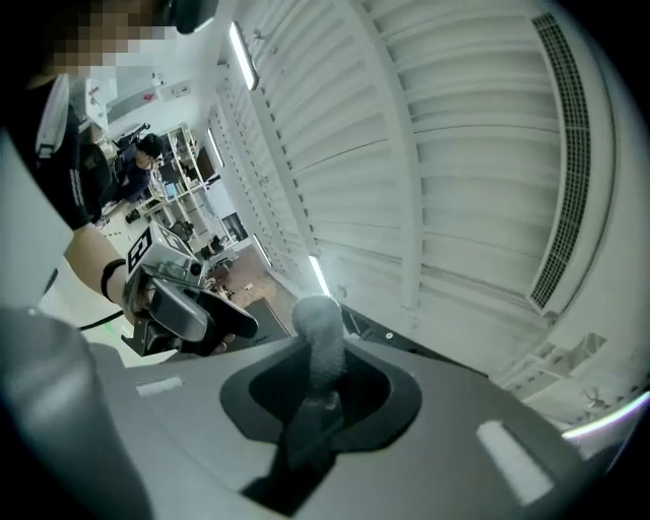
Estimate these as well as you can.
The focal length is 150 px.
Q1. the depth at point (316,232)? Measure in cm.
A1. 244

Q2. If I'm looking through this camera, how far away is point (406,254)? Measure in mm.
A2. 1194

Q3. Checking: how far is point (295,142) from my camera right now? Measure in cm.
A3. 166

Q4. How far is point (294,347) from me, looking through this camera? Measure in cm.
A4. 8

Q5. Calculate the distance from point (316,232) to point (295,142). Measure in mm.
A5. 1329

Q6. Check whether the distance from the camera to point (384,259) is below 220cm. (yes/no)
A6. yes

